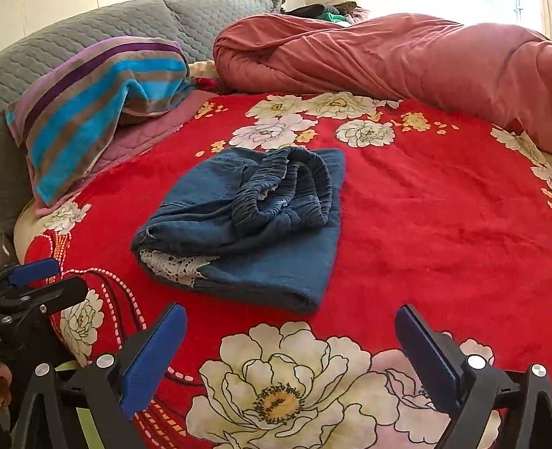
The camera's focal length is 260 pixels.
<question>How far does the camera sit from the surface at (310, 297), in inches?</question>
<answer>~6.8 in</answer>
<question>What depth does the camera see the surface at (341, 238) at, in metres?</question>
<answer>~0.238 m</answer>
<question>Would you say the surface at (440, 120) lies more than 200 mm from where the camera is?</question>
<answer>Yes</answer>
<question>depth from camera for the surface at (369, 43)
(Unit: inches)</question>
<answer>~20.7 in</answer>
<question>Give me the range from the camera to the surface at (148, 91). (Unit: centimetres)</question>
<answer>~57.3 cm</answer>
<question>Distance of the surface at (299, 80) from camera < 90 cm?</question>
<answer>Yes</answer>
